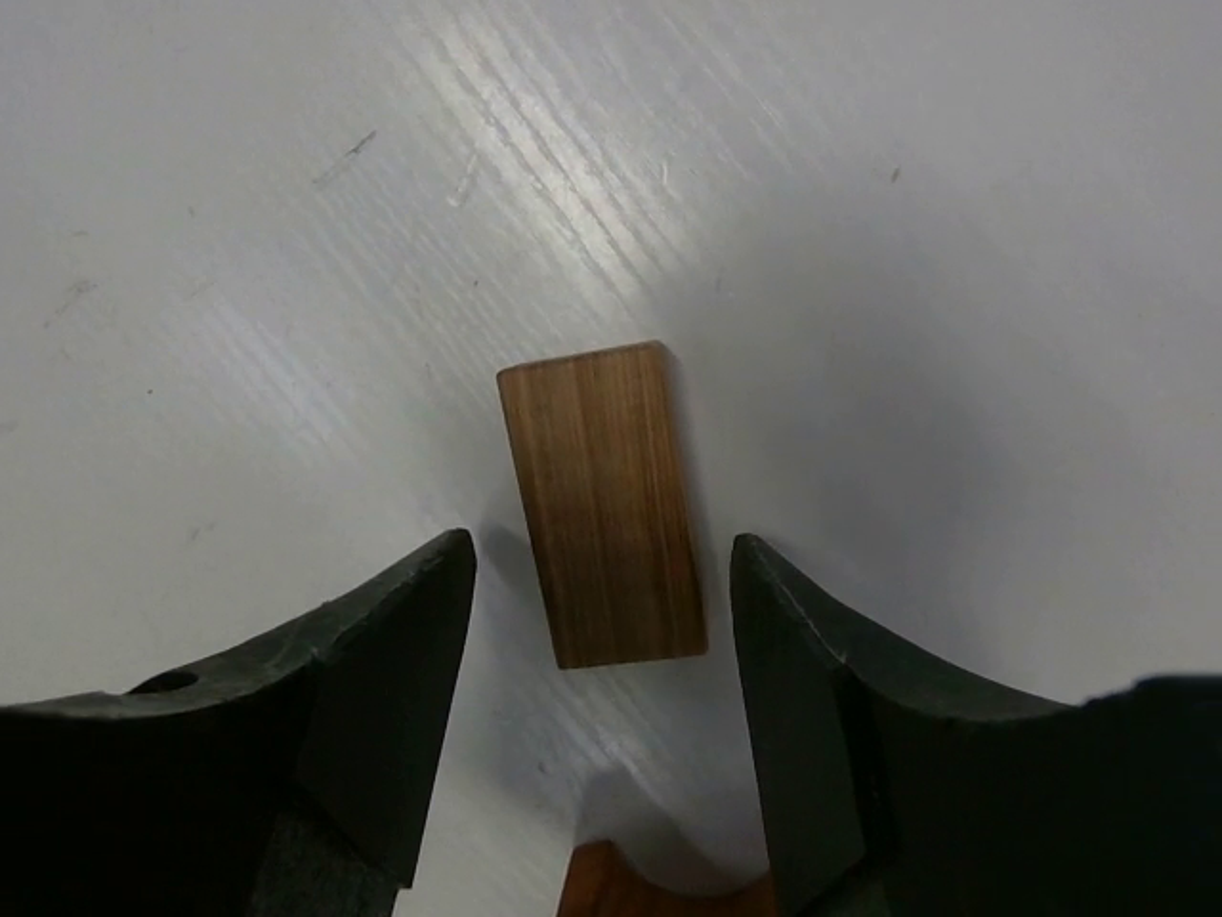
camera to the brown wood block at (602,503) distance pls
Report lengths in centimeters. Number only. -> 13.7
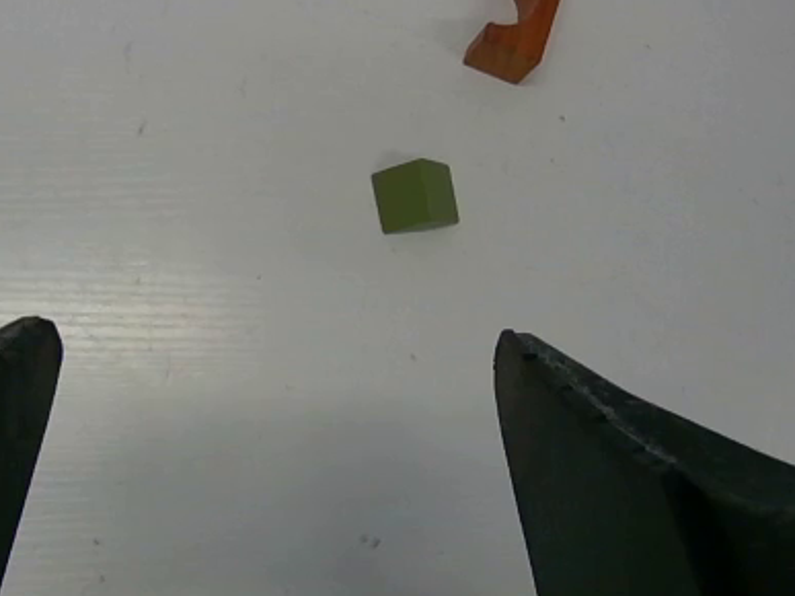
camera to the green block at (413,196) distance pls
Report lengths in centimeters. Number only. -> 36.9
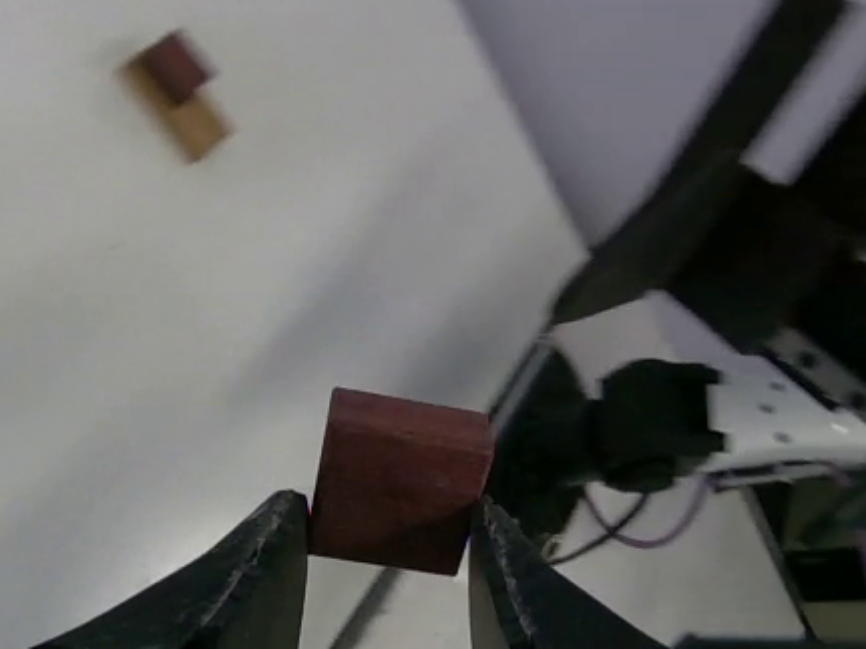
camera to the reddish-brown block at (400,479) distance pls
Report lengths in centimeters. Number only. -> 14.3
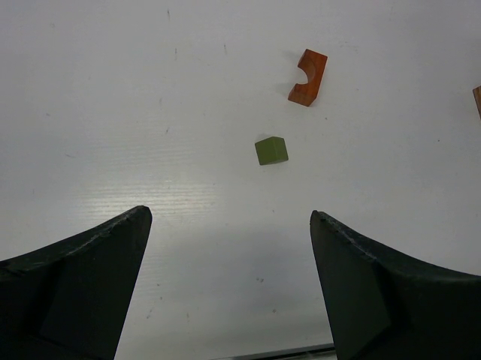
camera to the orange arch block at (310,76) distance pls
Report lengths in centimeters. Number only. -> 38.0
